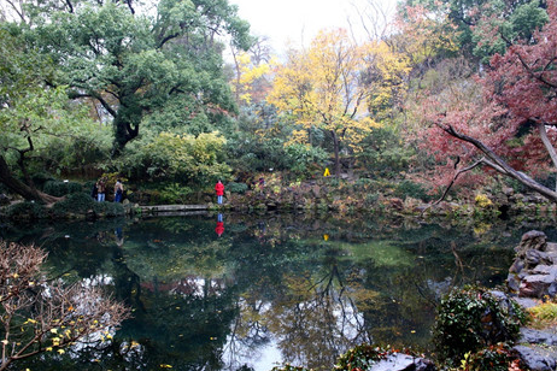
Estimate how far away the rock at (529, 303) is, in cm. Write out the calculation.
Endpoints: (514, 299), (541, 301)
True size ≈ 38.5 cm
Apparent size = sqrt((541 - 514)^2 + (301 - 299)^2) = 27 px
Focal length ≈ 370 px
Distance from the camera = focal length * true size / apparent size = 370 * 38.5 / 27 = 527.6 cm
